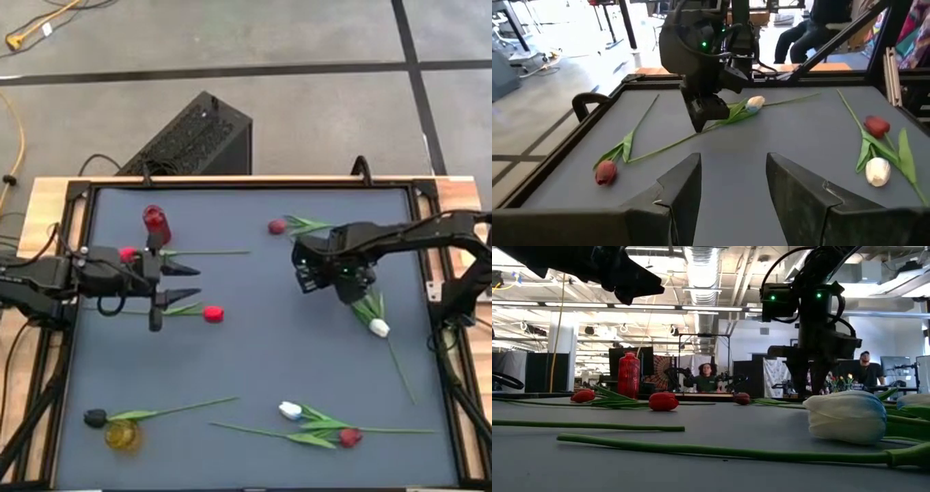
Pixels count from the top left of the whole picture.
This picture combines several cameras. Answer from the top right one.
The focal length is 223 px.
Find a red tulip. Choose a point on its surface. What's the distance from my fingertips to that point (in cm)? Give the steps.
Where the fingertips would meet: pixel (733, 164), depth ≈ 11.0 cm
Red tulip: pixel (604, 170), depth ≈ 37.9 cm
Forward = object depth - fingertip depth = 37.9 - 11.0 = 26.9 cm
Right of the fingertips ≈ -19.7 cm
Down from the fingertips ≈ 5.9 cm
Total distance = sqrt(forward^2 + right^2 + down^2) = sqrt(26.9^2 + (-19.7)^2 + 5.9^2) = 33.9 cm
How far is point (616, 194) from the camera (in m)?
0.366
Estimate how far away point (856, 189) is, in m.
0.344
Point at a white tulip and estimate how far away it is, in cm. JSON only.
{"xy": [754, 102], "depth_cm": 52.8}
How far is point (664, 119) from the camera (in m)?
0.543
